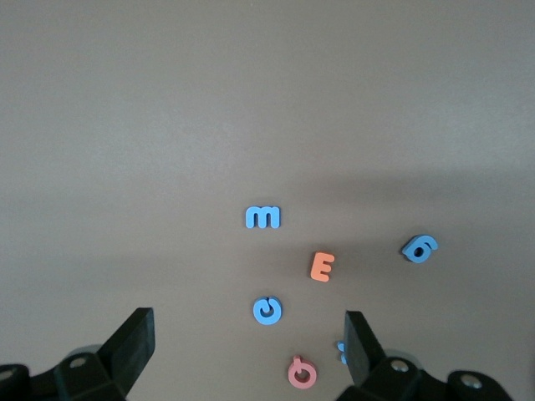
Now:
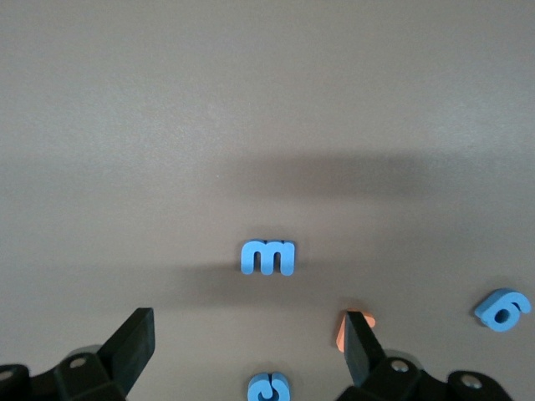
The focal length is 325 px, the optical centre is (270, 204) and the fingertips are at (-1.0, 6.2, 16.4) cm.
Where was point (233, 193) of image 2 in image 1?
[239, 176]
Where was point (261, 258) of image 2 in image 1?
[258, 217]
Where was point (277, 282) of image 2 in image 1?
[269, 233]
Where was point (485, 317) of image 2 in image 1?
[408, 253]
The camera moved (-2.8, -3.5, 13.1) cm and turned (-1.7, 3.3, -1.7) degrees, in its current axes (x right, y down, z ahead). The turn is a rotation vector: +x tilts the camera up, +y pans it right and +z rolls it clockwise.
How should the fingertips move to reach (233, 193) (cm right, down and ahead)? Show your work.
Same point in image 1: (239, 176)
Lens distortion: small
Without the rotation = (239, 176) rotated by (1.7, -3.3, 1.7) degrees = (221, 165)
Shift in y = 165 - 193 = -28 px
Pixels from centre = 165 - 204 = -39 px
Depth = (focal length * move down - pixels from centre * move ahead) / shift = (325 * (-3.5) - (-39) * 13.1) / (-28) = (-1137.5 - (-510.9)) / (-28) = -626.6 / (-28) = 22.4 cm
Right of the camera = (x - centre x) * depth / focal length = (233 - 270) * 22.4 / 325 = -2.6 cm
Down from the camera = (y - centre y) * depth / focal length = (193 - 204) * 22.4 / 325 = -0.8 cm
From the fingertips = (right, down, depth) - fingertips = (-2.6, -0.8, 22.4) - (-1.0, 6.2, 16.4) = (-1.6, -7.0, 6.0) cm
Between the fingers? no
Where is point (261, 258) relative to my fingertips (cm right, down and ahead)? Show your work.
Same point in image 1: (258, 217)
Lens distortion: small
Without the rotation = (258, 217) rotated by (1.7, -3.3, 1.7) degrees = (239, 207)
Shift in y = 207 - 258 = -51 px
Pixels from centre = 207 - 204 = 3 px
Depth = (focal length * move down - pixels from centre * move ahead) / shift = (325 * (-3.5) - 3 * 13.1) / (-51) = (-1137.5 - 39.3) / (-51) = -1176.8 / (-51) = 23.1 cm
Right of the camera = (x - centre x) * depth / focal length = (261 - 270) * 23.1 / 325 = -0.6 cm
Down from the camera = (y - centre y) * depth / focal length = (258 - 204) * 23.1 / 325 = 3.8 cm
From the fingertips = (right, down, depth) - fingertips = (-0.6, 3.8, 23.1) - (-1.0, 6.2, 16.4) = (0.4, -2.4, 6.7) cm
Between the fingers? no
